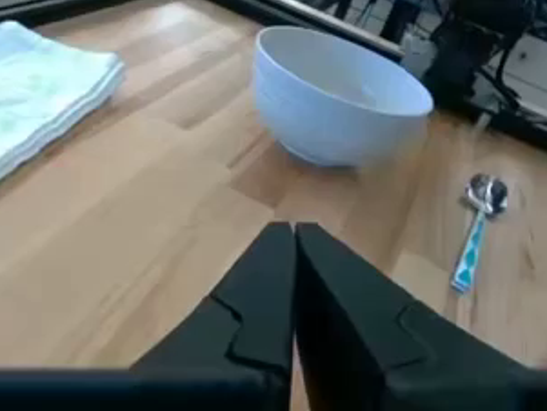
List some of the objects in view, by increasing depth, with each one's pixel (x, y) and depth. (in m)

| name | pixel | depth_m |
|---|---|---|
| white bowl | [329, 100] | 0.410 |
| spoon with teal handle | [486, 195] | 0.513 |

